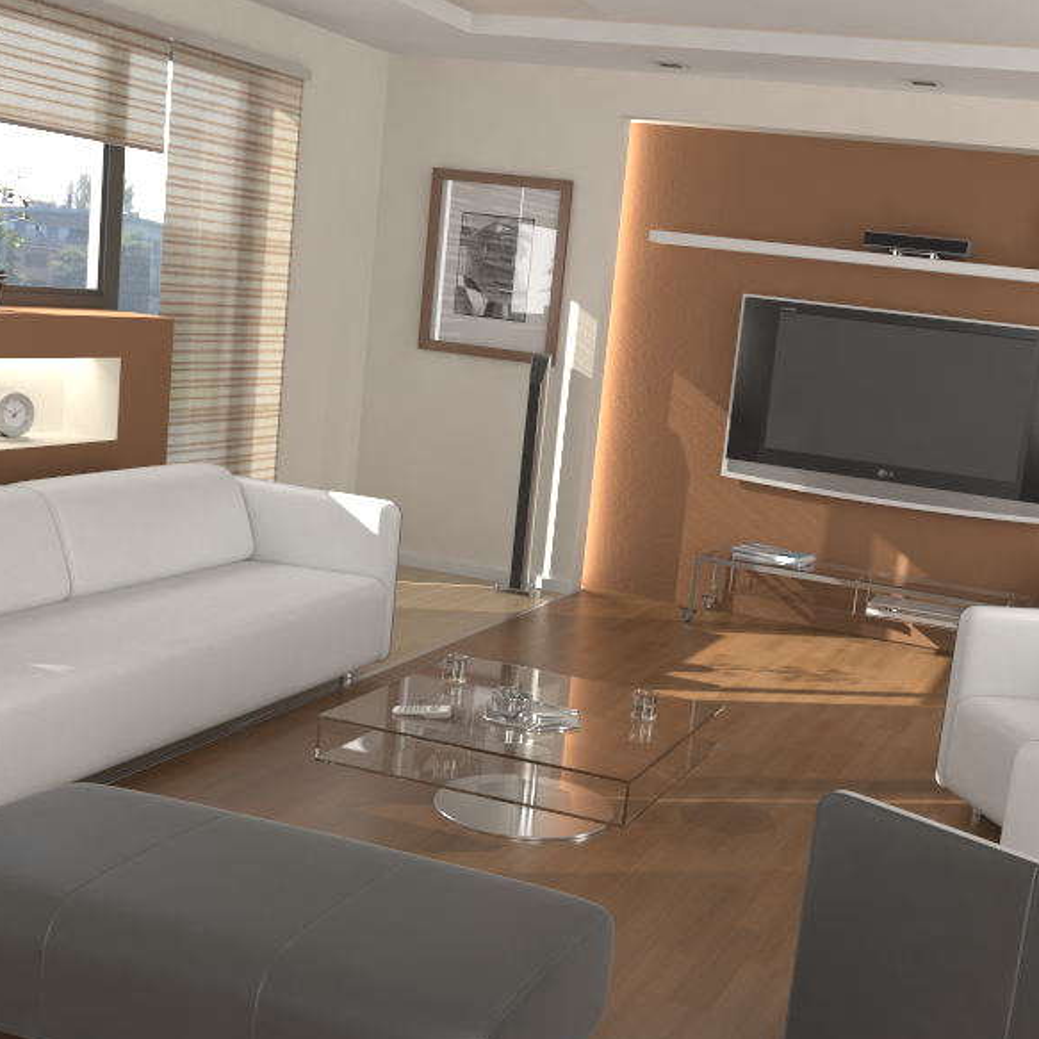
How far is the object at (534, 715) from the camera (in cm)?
449.3
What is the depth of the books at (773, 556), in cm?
751.9
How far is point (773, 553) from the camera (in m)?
7.508
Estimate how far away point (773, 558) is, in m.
7.513
